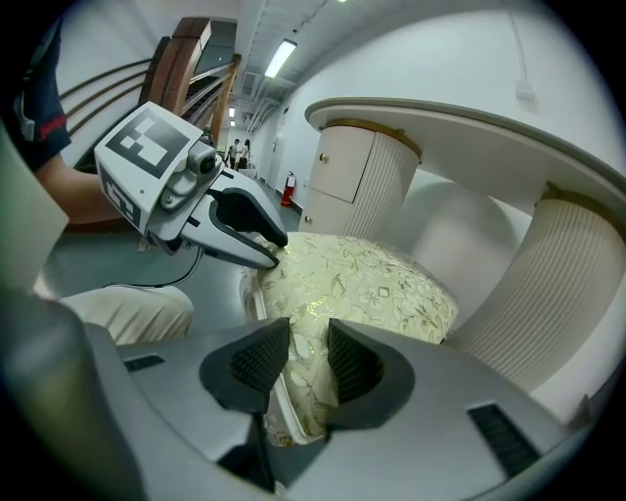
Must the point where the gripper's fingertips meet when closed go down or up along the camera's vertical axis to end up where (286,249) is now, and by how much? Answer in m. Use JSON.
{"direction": "up", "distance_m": 0.051}

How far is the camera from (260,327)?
0.298ft

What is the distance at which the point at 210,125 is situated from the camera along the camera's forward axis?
1.703 metres

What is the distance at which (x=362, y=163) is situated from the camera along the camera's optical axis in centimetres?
38.9

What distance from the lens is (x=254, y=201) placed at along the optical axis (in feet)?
0.534

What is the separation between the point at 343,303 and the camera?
138mm

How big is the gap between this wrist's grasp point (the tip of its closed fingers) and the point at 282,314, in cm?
3.3

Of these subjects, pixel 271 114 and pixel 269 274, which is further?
pixel 271 114

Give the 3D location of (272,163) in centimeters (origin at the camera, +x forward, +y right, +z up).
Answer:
(318.0, -95.2, 200.3)

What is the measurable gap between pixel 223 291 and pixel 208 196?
85.8 centimetres

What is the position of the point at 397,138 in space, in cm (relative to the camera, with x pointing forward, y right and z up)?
(33.6, 24.9, 31.9)

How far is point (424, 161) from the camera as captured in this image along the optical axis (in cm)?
47.7

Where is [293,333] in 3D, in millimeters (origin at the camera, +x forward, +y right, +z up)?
(115, -16, -73)

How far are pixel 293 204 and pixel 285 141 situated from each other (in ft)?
4.966

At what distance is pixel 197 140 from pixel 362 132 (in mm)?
426

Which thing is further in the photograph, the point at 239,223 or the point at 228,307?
the point at 228,307

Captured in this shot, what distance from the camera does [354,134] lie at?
0.364 m

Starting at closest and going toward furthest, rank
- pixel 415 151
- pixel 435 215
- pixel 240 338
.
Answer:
1. pixel 240 338
2. pixel 415 151
3. pixel 435 215

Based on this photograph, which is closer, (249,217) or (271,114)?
(249,217)

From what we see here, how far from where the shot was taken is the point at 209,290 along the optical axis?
78.4cm

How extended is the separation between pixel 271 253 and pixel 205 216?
0.079m

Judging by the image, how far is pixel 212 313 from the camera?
669mm

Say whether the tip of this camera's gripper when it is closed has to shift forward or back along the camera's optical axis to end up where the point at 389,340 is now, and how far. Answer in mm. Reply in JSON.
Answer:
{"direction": "back", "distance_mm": 35}

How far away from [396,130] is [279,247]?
0.460m

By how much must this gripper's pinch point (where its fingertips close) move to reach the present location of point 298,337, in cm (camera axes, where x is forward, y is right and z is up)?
(0.6, -0.4, -2.2)

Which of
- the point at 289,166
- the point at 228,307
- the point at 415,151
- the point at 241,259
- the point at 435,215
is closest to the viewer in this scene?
the point at 241,259

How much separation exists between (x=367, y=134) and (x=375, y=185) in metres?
0.153
